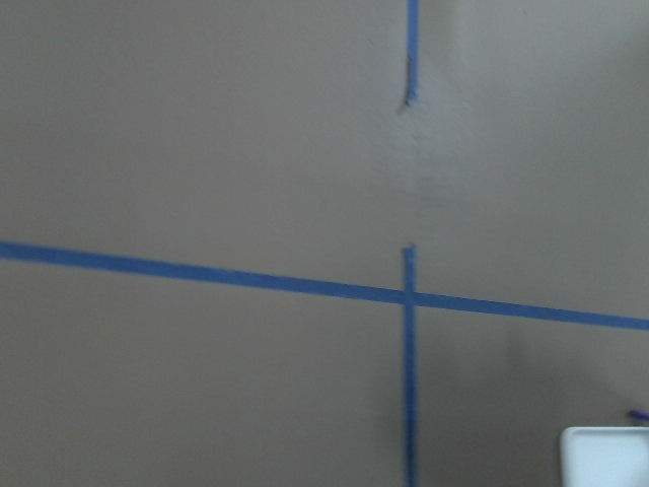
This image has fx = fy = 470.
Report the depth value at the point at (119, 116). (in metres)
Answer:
0.308
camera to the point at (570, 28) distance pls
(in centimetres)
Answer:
46.7
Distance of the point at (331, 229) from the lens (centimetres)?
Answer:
34.2
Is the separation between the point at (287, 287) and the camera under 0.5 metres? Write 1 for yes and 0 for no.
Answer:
1
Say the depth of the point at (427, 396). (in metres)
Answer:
0.339
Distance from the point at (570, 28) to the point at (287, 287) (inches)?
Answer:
15.4
